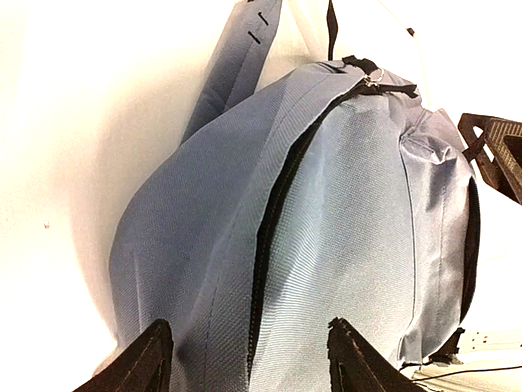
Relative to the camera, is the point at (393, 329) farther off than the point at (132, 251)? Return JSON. {"result": true}
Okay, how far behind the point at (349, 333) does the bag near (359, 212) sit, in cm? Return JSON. {"result_cm": 6.6}
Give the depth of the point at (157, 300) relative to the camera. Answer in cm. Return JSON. {"result_cm": 10.8}
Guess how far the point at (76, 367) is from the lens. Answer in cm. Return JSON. {"result_cm": 13.5}
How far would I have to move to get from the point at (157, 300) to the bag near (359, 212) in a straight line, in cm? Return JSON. {"result_cm": 11.2}
